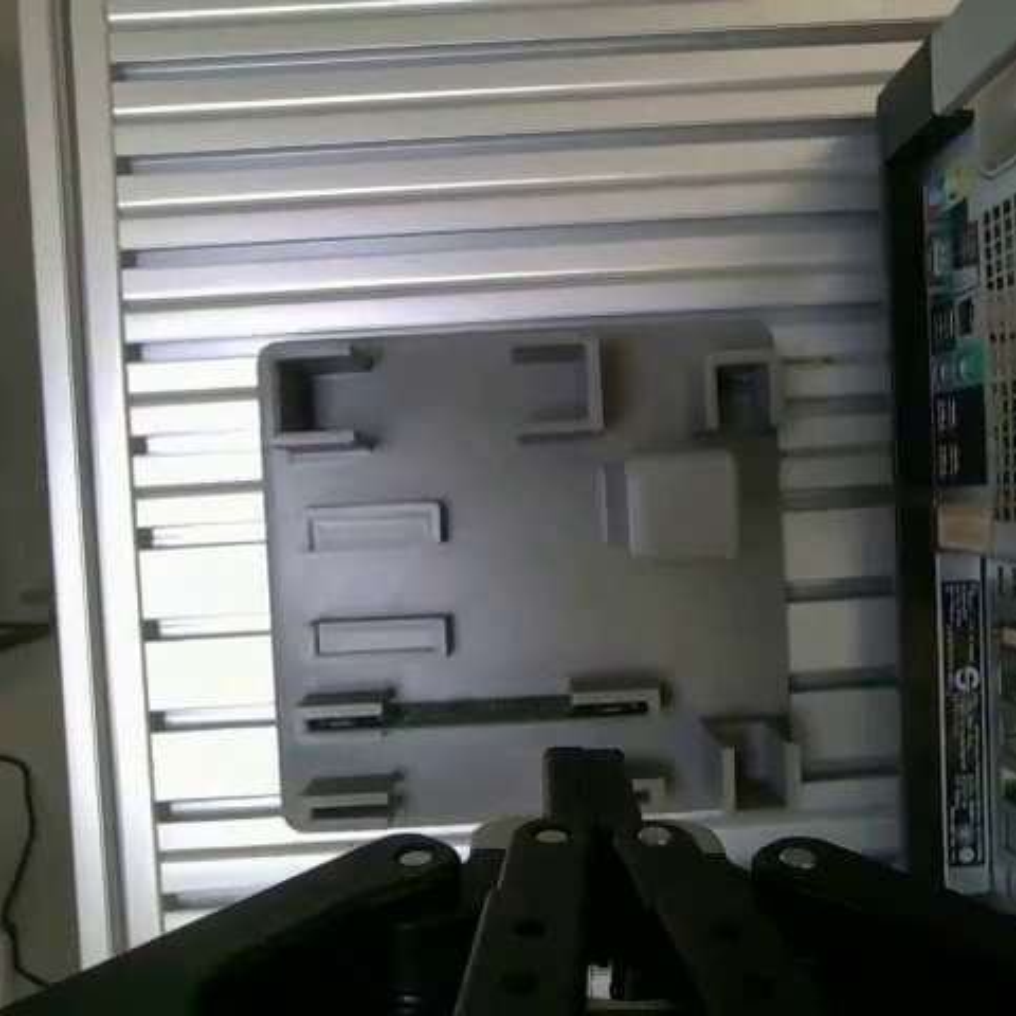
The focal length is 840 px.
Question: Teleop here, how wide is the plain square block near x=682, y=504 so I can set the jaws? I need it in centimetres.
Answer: Around 2.8 centimetres

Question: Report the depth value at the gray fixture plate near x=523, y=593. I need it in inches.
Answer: Around 13.7 inches

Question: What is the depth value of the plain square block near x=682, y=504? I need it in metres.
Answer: Around 0.212 metres

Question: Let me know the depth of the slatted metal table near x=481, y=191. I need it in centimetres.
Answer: Around 35.7 centimetres

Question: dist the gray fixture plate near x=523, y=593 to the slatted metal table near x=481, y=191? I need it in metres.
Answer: Around 0.173 metres

